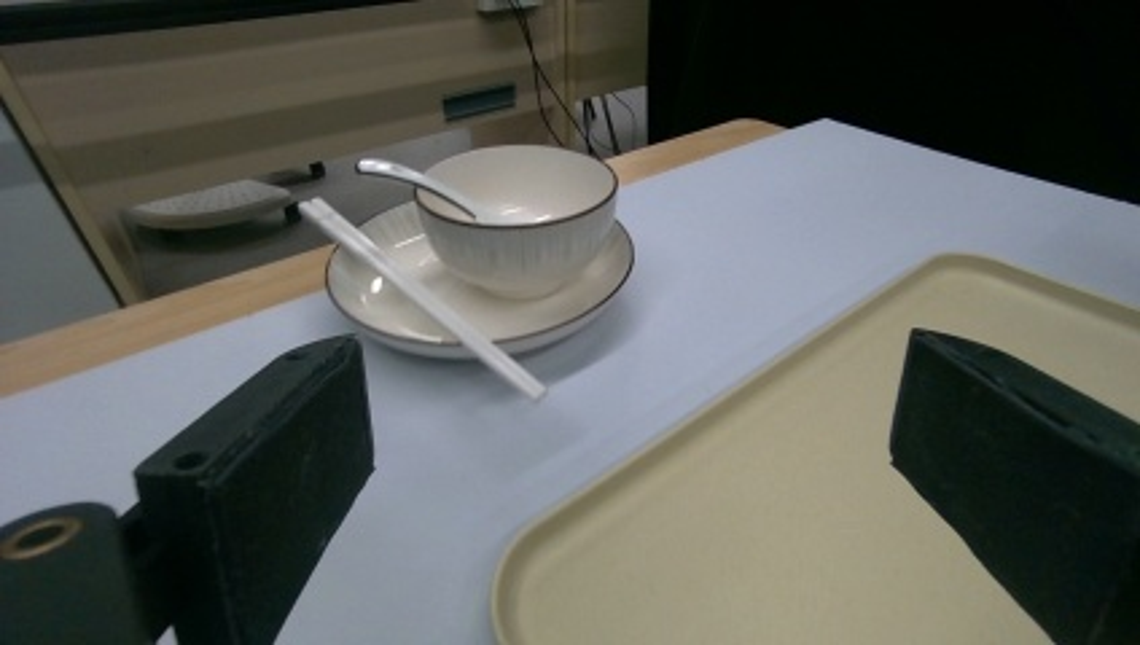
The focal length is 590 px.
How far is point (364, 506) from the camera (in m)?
0.242
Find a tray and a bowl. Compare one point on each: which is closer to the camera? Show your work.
Tray: pixel (756, 536), depth ≈ 22.6 cm
Bowl: pixel (520, 253), depth ≈ 29.6 cm
Compare the depths: 22.6 < 29.6
Closer: tray
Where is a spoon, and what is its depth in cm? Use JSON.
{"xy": [369, 167], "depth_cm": 30.9}
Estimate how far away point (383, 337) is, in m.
0.291
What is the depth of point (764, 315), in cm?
34.6
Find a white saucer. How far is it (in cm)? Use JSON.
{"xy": [504, 315], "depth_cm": 33.8}
